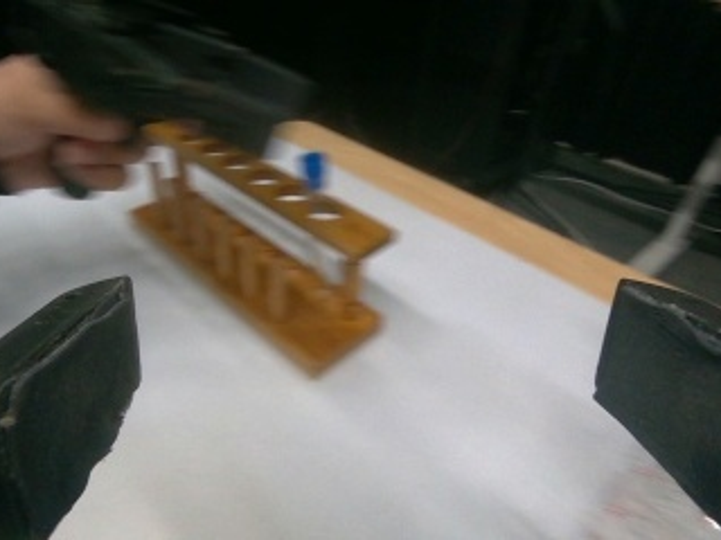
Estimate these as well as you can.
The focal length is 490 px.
[INFO] the point at column 643, row 408 observed depth: 8.5cm.
[INFO] distance the point at column 643, row 408 to the point at column 449, row 52: 155.2cm.
[INFO] estimated 3D distance, the point at column 537, row 77 to the point at column 285, row 435: 158.4cm.
[INFO] closer to viewer the point at column 449, row 52 vs the point at column 248, row 336: The point at column 248, row 336.
[INFO] closest between the point at column 298, row 52 and the point at column 467, row 210: The point at column 467, row 210.
[INFO] the point at column 537, row 77 depth from viewpoint: 157.3cm.
[INFO] camera depth of the point at column 285, row 435: 27.8cm.
